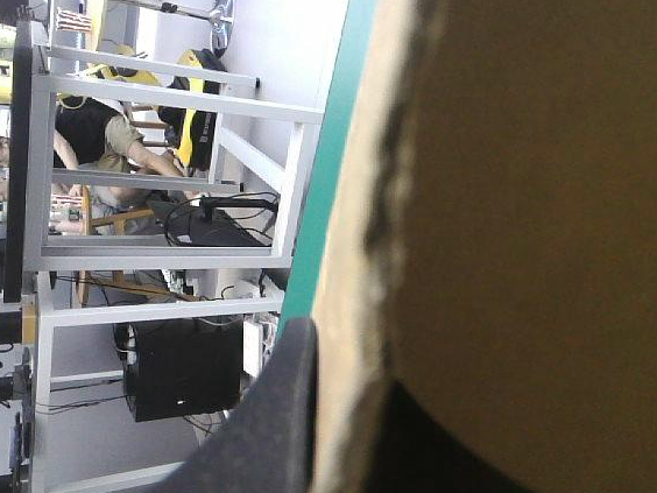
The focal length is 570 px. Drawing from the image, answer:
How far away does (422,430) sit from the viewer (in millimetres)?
77

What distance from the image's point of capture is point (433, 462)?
0.070m

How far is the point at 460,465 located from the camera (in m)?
0.069

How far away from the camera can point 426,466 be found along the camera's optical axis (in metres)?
0.069

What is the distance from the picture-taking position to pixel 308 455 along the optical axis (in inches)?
2.91

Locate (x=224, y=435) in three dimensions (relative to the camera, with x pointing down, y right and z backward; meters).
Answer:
(0.025, -0.014, -0.078)

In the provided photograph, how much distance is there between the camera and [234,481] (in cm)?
6.6

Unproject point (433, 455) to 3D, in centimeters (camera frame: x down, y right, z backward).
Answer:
(2.5, 1.3, -7.1)

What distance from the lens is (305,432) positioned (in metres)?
0.079

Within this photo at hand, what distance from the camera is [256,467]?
2.73 inches

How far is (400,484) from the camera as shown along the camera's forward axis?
0.065 metres
